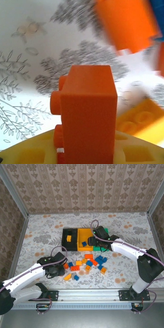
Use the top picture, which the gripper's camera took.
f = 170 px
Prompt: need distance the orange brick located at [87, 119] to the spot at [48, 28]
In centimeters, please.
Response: Estimated: 9.0 centimeters.

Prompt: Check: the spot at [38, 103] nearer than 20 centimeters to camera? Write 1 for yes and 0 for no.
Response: 1

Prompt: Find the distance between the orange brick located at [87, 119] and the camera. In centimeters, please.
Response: 5.9 centimeters from the camera.

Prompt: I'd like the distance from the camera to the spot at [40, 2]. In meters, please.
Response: The spot at [40, 2] sits about 0.121 meters away.

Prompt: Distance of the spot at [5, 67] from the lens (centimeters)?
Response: I'd say 13.3 centimeters.

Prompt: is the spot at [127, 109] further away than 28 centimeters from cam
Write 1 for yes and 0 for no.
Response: 0

